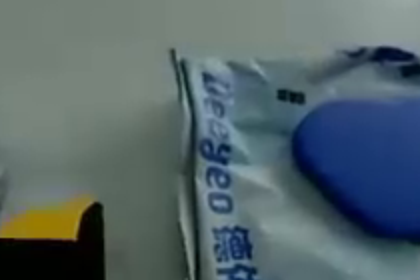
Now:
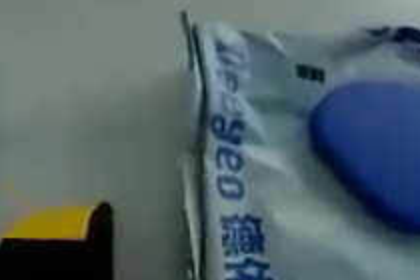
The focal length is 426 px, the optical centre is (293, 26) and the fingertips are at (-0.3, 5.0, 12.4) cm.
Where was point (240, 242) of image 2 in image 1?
[230, 250]
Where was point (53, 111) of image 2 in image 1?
[56, 137]
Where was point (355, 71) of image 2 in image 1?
[334, 91]
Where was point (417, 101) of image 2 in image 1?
[394, 116]
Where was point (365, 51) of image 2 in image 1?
[343, 72]
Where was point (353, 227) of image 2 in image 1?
[333, 234]
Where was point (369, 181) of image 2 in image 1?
[347, 192]
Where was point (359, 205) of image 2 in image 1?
[338, 214]
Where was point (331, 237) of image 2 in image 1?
[313, 244]
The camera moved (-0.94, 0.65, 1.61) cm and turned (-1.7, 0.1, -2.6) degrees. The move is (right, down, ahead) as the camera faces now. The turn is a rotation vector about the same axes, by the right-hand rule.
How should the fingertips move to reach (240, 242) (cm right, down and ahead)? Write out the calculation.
Match in image 1: (230, 250)
Lens distortion: too large to triangulate
Depth by eye ≈ 11.7 cm
Right of the camera ≈ -1.6 cm
Down from the camera ≈ 6.6 cm
Offset = (right, down, depth) - fingertips = (-1.6, 6.6, 11.7) - (-0.3, 5.0, 12.4) = (-1.3, 1.6, -0.7) cm
Would the fingertips close on that exact spot? maybe
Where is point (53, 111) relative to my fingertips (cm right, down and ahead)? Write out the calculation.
Match in image 1: (56, 137)
Lens distortion: too large to triangulate
Depth by eye ≈ 13.4 cm
Right of the camera ≈ -8.7 cm
Down from the camera ≈ 3.1 cm
Offset = (right, down, depth) - fingertips = (-8.7, 3.1, 13.4) - (-0.3, 5.0, 12.4) = (-8.4, -1.9, 1.0) cm
Would the fingertips close on that exact spot? no
